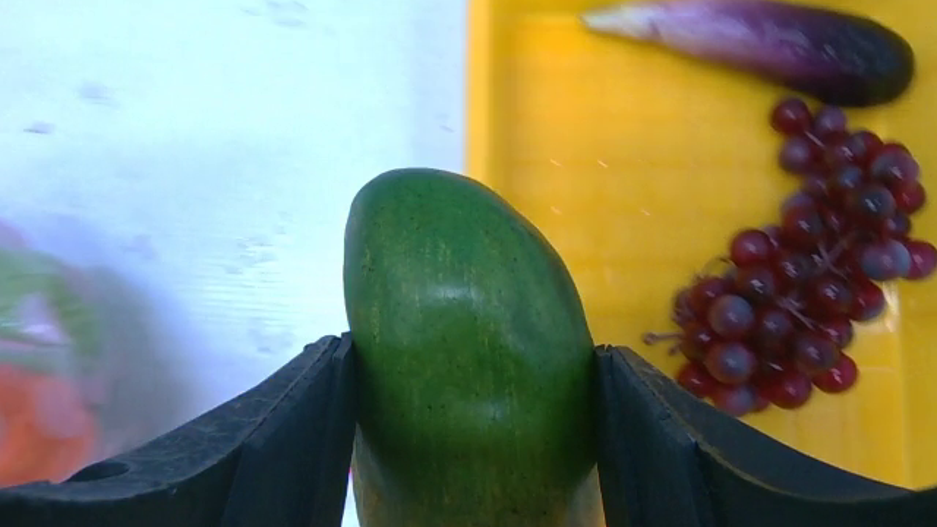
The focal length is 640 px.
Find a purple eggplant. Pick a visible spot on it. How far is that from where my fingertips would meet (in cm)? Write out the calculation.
Where the fingertips would meet: pixel (474, 351), depth: about 14.9 cm
Purple eggplant: pixel (826, 53), depth: about 32.2 cm
Forward = object depth - fingertip depth = 32.2 - 14.9 = 17.3 cm
Right of the fingertips: about 17.6 cm
Down from the fingertips: about -13.0 cm
Distance = sqrt(forward^2 + right^2 + down^2) = sqrt(17.3^2 + 17.6^2 + (-13.0)^2) = 27.9 cm
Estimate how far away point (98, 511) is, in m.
0.047
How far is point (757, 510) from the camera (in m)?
0.059
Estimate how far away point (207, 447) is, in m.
0.081
